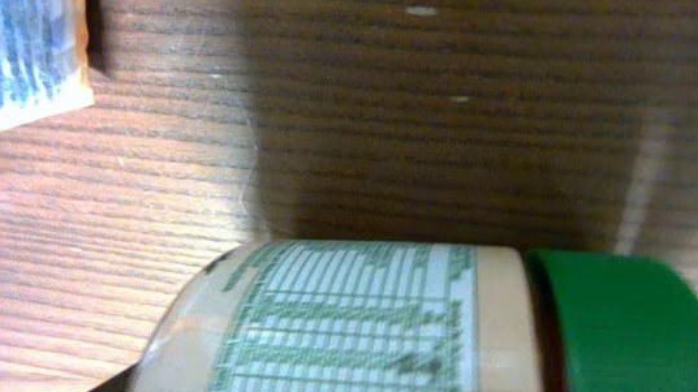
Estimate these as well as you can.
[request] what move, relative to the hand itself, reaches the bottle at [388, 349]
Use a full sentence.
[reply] To bring the fingertips to the bottle at [388, 349], the gripper must move 0.3 centimeters to the left, 2.9 centimeters up and 2.8 centimeters back.
